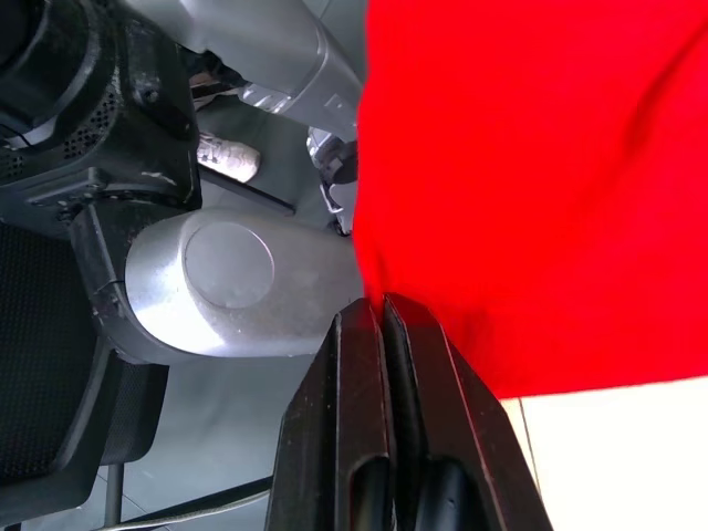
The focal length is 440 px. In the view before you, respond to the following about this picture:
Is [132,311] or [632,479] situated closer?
[632,479]

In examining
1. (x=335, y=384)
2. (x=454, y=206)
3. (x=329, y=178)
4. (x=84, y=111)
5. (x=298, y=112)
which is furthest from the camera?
(x=329, y=178)

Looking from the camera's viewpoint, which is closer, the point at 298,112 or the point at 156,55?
the point at 156,55

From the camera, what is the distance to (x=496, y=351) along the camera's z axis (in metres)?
0.100

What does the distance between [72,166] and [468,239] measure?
0.193 metres

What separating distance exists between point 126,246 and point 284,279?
0.295 ft

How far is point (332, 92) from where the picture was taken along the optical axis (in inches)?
17.45

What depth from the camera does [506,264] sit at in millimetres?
101

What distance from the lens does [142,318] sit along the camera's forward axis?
8.81 inches

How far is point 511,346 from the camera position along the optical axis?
0.100 meters

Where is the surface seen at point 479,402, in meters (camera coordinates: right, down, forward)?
(0.019, 0.021, 0.064)

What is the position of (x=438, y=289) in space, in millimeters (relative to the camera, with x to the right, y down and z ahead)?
(19, 6, 98)

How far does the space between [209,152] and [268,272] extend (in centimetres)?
70.7

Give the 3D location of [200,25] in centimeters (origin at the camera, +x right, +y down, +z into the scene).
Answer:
(-10.7, -16.4, 29.7)

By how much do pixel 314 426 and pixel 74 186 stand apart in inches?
8.10

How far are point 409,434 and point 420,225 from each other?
0.174 feet

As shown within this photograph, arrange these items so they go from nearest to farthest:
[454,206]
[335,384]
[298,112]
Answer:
[335,384]
[454,206]
[298,112]

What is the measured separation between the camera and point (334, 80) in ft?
1.429

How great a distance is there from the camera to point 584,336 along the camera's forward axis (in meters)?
0.099

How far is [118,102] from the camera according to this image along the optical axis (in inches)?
8.07

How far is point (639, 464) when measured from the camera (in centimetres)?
12.0

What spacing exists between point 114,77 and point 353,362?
20.9 cm

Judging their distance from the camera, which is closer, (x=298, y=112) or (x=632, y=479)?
(x=632, y=479)
